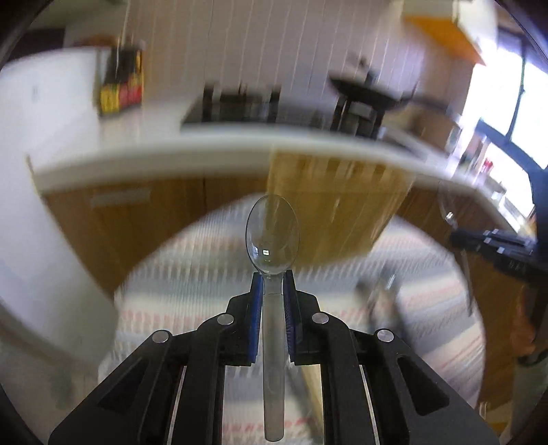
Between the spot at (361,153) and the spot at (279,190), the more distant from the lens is the spot at (361,153).
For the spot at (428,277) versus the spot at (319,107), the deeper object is the spot at (319,107).
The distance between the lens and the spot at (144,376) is 1.7 inches.
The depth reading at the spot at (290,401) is 6.5 inches.
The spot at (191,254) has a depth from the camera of 11.4 inches.
